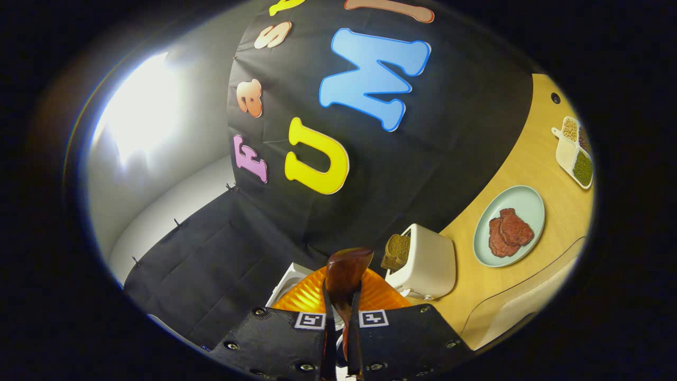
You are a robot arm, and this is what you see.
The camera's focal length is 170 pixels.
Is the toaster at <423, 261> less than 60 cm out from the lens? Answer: Yes.
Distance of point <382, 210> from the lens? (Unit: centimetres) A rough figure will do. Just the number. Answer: 63
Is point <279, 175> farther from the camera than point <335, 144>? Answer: Yes.
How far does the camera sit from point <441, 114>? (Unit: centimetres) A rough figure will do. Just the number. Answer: 35
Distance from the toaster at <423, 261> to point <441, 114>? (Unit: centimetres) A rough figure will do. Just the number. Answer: 43
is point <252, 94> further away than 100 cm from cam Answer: No.
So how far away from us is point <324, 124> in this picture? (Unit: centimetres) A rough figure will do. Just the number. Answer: 54
